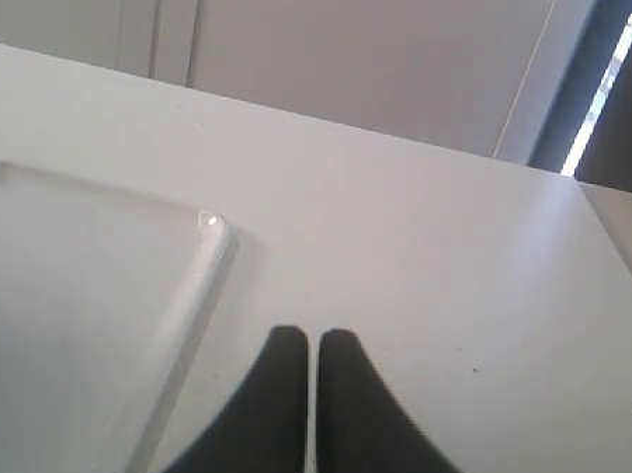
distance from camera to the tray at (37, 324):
39.1 centimetres
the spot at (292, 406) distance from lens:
9.1 centimetres
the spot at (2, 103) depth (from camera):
62.6 centimetres
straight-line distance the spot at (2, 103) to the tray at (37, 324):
31.8 centimetres
